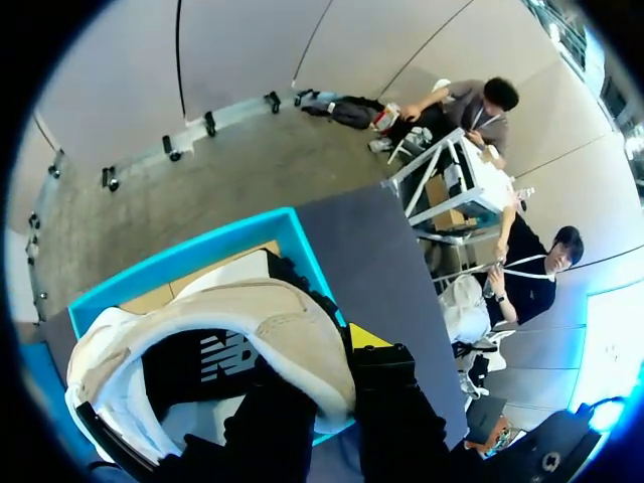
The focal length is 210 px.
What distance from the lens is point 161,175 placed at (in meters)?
0.913

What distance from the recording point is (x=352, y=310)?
40.6 cm

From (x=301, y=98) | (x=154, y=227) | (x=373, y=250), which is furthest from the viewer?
(x=301, y=98)

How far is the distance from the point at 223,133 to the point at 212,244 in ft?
4.323

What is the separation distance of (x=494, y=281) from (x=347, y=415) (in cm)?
111.4

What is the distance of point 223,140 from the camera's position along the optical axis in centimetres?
111.4

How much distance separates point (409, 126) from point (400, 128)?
11.8 centimetres

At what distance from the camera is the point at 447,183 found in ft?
3.250

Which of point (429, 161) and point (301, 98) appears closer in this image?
point (429, 161)

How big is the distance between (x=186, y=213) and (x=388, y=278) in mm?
1102

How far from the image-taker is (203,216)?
99.5 cm

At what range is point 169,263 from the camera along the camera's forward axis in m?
0.200

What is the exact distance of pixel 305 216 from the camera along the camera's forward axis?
16.17 inches

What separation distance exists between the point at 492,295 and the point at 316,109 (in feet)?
5.749

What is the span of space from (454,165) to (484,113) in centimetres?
57.0

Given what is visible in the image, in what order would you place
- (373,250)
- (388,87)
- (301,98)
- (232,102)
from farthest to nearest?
(388,87) → (301,98) → (232,102) → (373,250)

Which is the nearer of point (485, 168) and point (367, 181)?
point (485, 168)

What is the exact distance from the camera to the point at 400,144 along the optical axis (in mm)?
1530

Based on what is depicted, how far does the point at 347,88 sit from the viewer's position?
4.664 ft

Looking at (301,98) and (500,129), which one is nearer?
(500,129)

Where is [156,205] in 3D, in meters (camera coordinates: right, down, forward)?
(-1.037, -0.242, 0.881)

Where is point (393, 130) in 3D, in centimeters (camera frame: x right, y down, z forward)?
(47.8, -96.6, 151.1)

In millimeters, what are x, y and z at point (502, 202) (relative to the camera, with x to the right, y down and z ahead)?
(997, -268, 959)
